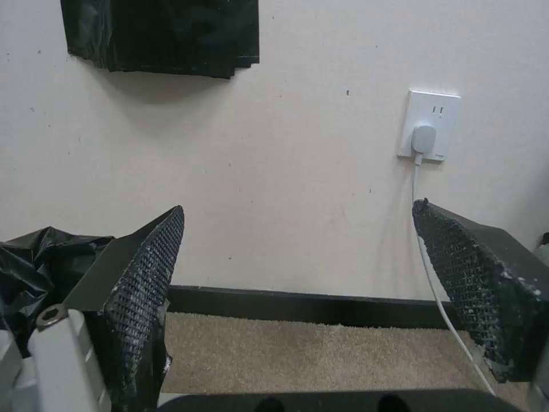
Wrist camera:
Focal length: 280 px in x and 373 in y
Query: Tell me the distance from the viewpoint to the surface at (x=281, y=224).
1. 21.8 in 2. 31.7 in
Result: 1
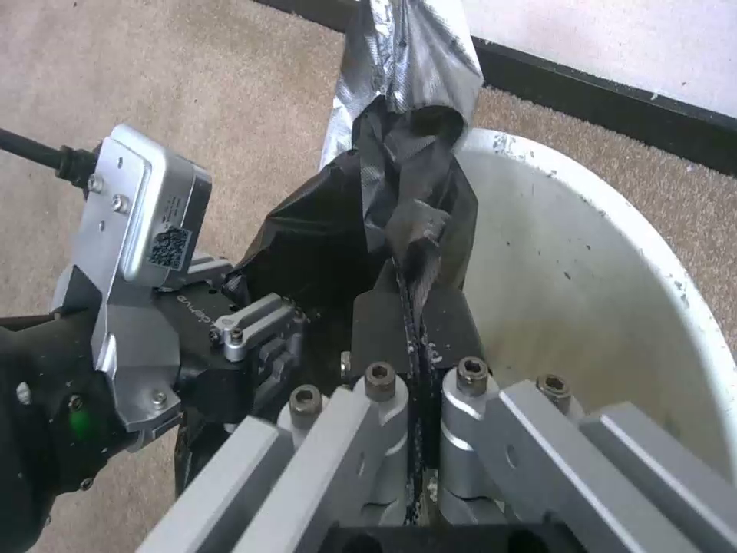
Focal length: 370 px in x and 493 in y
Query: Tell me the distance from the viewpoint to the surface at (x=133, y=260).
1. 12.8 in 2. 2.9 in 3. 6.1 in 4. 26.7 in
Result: 3
